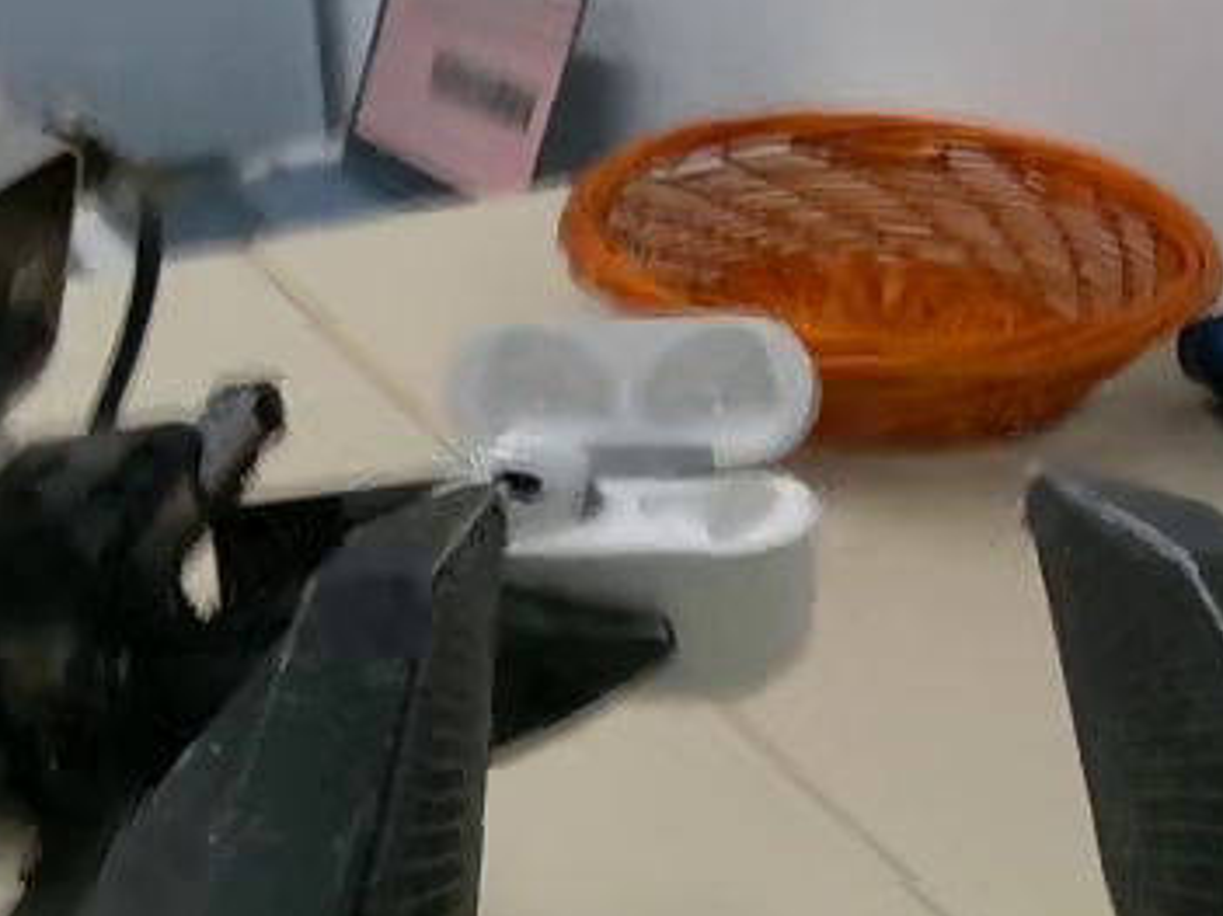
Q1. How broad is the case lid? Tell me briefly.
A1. Just about 21 mm.

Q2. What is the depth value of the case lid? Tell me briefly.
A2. About 195 mm.

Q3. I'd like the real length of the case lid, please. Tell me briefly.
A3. Around 53 mm, longest side.

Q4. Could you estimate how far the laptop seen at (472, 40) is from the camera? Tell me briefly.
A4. 1157 mm from the camera.

